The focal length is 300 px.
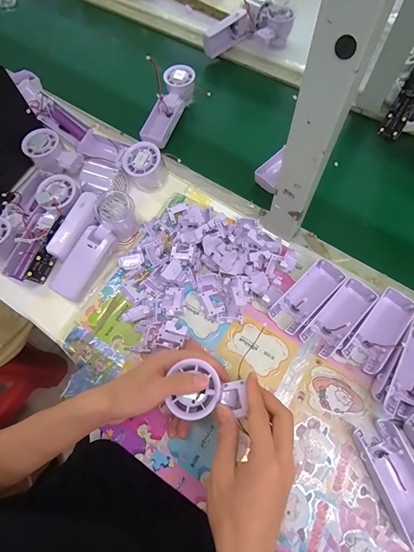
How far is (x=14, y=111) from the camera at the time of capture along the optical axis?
46.0 centimetres

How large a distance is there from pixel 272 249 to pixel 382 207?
0.42 m

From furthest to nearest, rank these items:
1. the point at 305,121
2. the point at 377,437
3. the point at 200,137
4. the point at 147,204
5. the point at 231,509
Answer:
1. the point at 200,137
2. the point at 147,204
3. the point at 377,437
4. the point at 305,121
5. the point at 231,509

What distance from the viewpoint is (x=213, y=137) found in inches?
29.67

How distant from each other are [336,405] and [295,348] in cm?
7.9

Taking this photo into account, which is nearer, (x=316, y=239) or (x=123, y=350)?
(x=123, y=350)

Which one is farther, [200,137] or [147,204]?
[200,137]

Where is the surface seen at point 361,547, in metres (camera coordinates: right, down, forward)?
(0.160, 0.280, 0.310)

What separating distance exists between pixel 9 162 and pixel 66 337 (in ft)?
1.00

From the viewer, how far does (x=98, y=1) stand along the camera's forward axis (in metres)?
0.77

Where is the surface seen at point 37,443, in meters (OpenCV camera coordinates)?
(-0.174, 0.172, 0.307)

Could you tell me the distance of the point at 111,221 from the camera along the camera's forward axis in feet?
1.42

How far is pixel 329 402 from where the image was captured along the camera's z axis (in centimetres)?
36.5

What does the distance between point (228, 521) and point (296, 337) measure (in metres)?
0.22

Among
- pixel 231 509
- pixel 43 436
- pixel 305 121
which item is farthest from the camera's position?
pixel 43 436

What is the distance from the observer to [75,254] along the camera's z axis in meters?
0.42

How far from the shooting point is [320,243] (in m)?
0.46

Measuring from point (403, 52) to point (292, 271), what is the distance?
41.5cm

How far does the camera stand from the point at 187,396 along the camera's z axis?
30.4 cm

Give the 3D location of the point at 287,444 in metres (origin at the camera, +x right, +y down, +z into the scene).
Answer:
(0.072, 0.152, 0.269)

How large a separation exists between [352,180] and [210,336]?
0.53 m

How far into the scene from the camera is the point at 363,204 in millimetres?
704

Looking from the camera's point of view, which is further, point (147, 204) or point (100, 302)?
point (147, 204)
